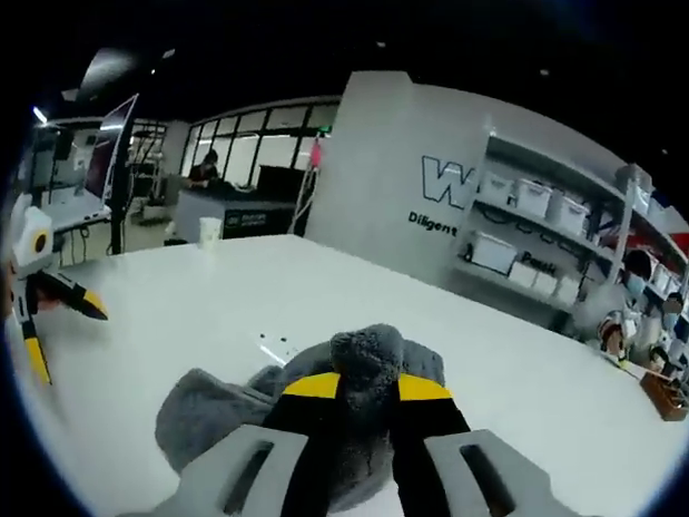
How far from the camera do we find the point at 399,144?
2.32m

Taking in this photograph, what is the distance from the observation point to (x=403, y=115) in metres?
2.22

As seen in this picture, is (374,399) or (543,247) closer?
(374,399)

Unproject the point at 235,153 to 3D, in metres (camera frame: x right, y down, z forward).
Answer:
(-2.306, -2.202, 4.196)

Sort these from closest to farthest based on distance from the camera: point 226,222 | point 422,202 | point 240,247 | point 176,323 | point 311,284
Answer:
point 176,323
point 311,284
point 240,247
point 226,222
point 422,202

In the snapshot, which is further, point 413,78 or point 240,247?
point 413,78

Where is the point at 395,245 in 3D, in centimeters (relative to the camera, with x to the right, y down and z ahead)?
(55.0, -13.9, 249.0)

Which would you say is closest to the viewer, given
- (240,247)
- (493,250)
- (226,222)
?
(240,247)

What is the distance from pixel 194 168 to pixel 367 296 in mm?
3086

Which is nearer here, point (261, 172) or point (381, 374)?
point (381, 374)

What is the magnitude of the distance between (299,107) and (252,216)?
2519 mm

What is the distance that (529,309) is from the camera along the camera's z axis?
1775 millimetres

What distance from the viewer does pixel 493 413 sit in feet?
0.77

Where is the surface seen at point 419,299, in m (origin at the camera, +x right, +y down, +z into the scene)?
(0.213, 0.116, 0.643)

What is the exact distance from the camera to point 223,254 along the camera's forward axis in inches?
24.08

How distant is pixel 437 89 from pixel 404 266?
211.2 cm

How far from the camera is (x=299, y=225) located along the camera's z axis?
2820 millimetres

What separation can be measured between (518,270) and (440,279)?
86.4 centimetres

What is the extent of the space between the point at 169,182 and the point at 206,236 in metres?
5.23

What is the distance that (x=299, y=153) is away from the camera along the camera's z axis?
3.53 meters

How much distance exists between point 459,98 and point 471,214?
1355 millimetres

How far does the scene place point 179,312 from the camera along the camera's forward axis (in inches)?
12.48

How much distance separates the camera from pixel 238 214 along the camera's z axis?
204.5cm
